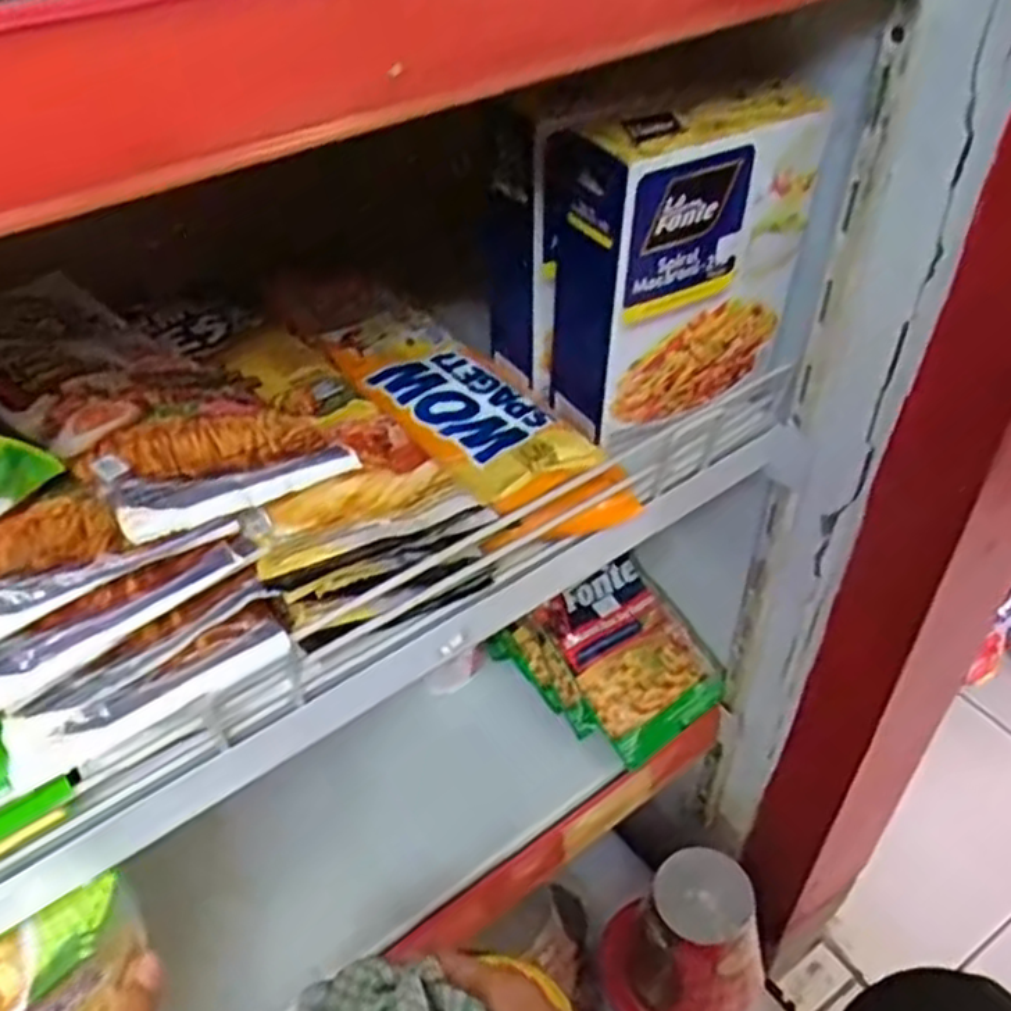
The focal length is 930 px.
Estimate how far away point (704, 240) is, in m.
0.422
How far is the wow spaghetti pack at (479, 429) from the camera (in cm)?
48.7
